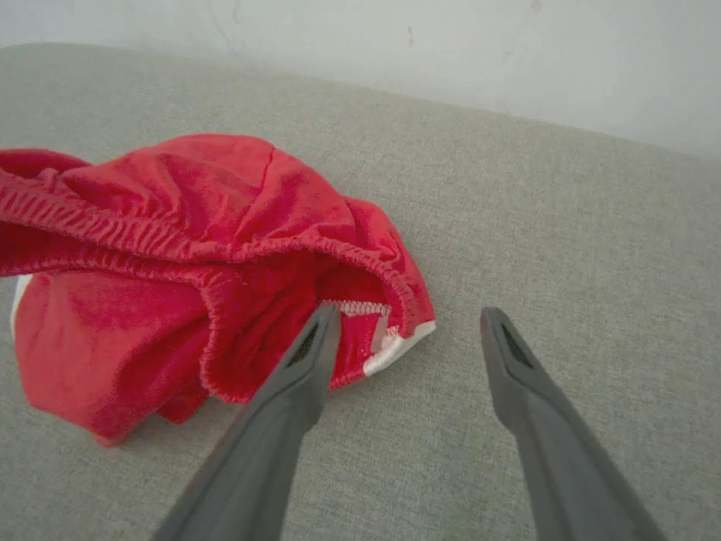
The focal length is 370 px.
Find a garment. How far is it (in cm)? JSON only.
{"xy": [176, 249], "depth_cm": 12.9}
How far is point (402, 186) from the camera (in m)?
0.244
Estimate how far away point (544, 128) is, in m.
0.298
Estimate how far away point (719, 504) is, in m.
0.144
